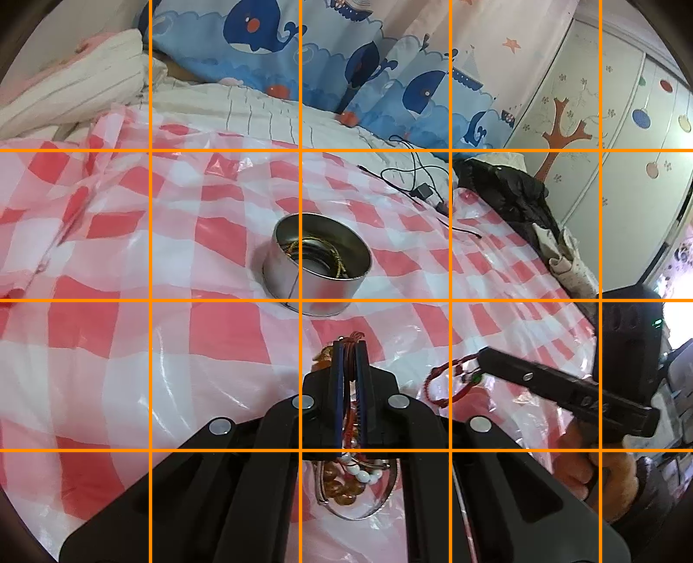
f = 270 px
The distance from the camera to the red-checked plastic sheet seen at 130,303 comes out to thirteen centimetres.
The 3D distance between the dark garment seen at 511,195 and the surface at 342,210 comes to sixty-five centimetres.
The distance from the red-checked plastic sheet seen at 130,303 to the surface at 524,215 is ninety-three centimetres.
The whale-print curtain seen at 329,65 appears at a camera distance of seventy-four centimetres.
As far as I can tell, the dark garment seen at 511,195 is seventy-one centimetres from the camera.
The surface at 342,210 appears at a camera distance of thirty-nine centimetres.
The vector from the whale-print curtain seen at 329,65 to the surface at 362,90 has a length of nineteen centimetres.
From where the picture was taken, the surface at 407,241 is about forty-one centimetres away.
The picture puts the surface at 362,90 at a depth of seventy-three centimetres.
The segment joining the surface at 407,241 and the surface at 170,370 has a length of thirty-seven centimetres.
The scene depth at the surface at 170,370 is twelve centimetres.
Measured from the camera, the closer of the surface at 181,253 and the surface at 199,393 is the surface at 199,393.
